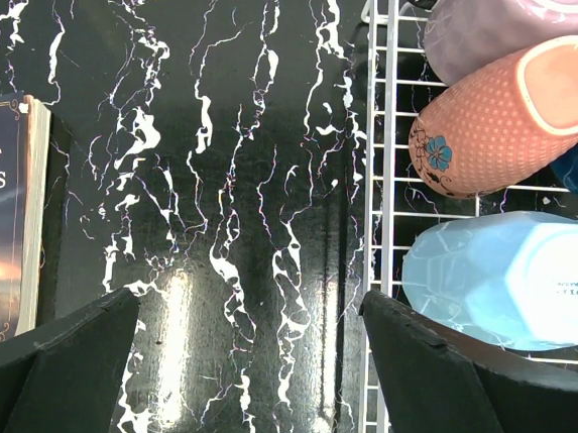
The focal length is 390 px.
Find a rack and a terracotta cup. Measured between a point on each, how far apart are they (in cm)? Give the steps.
Rack: pixel (401, 207), depth ≈ 34.5 cm
Terracotta cup: pixel (504, 121), depth ≈ 21.1 cm
Gap across the image ≈ 3.4 cm
Depth gap = 34.5 - 21.1 = 13.4 cm
Total distance = sqrt(gap across the image^2 + depth gap^2) = sqrt(3.4^2 + 13.4^2) = 13.8 cm
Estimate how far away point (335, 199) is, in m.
0.345
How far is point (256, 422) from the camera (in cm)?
33.4
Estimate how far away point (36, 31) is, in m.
0.355
